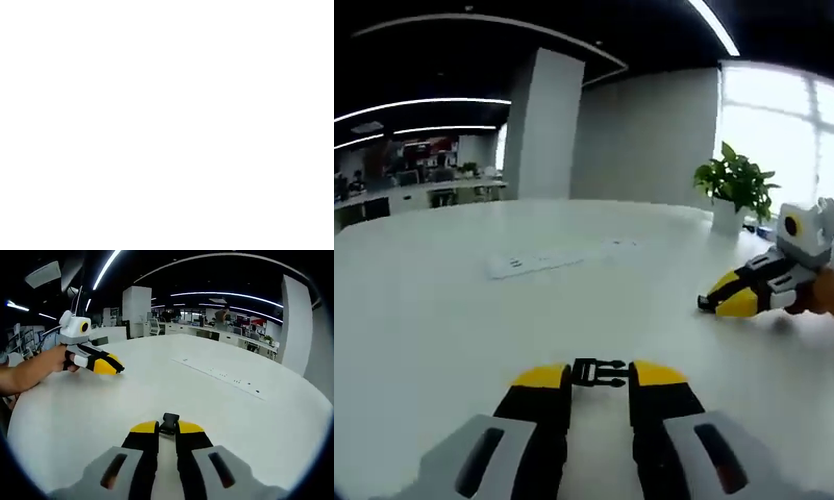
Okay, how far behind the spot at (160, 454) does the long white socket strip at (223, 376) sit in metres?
0.16 m
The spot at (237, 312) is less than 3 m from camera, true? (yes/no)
no
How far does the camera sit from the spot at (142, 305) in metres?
3.96 m
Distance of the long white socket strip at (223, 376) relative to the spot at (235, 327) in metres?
3.74 m
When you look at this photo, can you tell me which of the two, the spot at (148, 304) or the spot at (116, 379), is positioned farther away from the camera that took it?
the spot at (148, 304)
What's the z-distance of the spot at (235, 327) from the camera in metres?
2.88 m
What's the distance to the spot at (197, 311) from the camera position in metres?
4.60 m
